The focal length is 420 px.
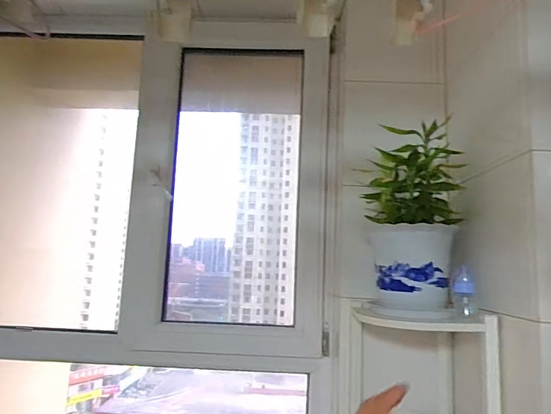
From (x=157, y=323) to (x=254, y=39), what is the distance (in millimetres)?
1020

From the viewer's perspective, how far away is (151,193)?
120.9 cm

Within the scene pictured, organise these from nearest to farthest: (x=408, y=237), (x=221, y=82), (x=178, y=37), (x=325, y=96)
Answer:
(x=178, y=37) < (x=408, y=237) < (x=325, y=96) < (x=221, y=82)

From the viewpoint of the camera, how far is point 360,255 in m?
1.15

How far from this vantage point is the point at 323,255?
4.072ft

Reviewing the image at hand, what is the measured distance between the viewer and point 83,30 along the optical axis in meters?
1.62

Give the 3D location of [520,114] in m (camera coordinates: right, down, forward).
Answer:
(0.475, -0.178, 0.811)

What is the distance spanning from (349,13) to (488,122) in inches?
20.29

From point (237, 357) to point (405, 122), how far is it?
94.9 centimetres

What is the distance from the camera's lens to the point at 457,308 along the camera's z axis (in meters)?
0.89

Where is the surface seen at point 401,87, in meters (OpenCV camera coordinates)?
(0.360, -0.343, 1.199)

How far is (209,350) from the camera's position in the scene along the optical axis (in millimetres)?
1416

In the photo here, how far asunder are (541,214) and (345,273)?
52.9cm

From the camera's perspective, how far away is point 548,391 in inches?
27.94

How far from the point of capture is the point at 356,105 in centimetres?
118.3

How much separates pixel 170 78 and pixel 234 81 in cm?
25.2

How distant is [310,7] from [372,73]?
0.79 m

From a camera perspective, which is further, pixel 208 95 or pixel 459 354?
pixel 208 95

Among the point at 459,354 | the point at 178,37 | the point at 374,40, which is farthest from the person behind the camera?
the point at 374,40

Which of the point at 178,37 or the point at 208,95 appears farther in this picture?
the point at 208,95

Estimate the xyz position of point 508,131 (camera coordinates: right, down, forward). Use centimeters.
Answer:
(46.7, -15.2, 83.9)

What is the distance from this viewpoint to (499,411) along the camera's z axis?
0.82 m

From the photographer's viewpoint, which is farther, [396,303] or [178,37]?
[396,303]
